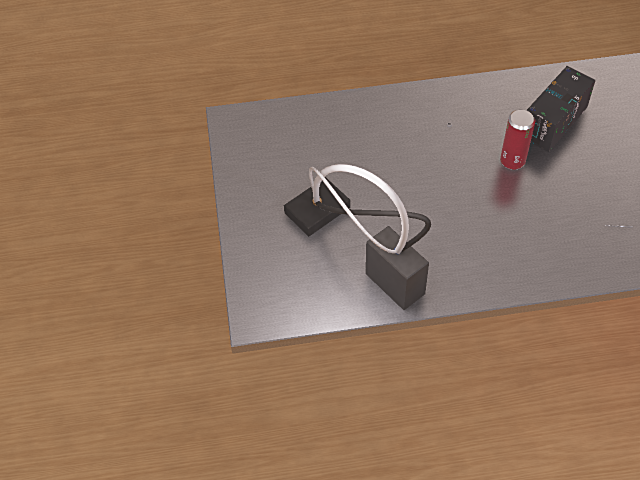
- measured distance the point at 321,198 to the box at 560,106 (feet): 1.7
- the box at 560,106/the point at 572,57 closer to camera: box at 560,106
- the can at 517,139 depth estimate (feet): 6.3
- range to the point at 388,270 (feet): 5.8
